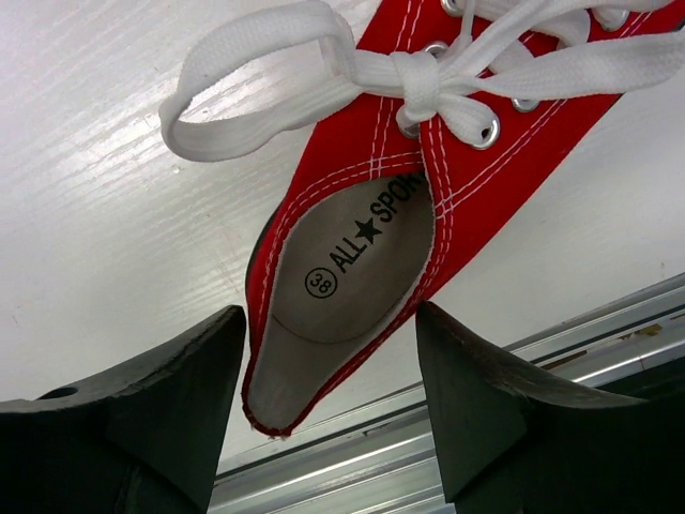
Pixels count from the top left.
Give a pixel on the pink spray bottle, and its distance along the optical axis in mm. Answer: There isn't a pink spray bottle in this view.
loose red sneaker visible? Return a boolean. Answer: True
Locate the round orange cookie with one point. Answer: I'd need a view that shows the round orange cookie, and this one doesn't.
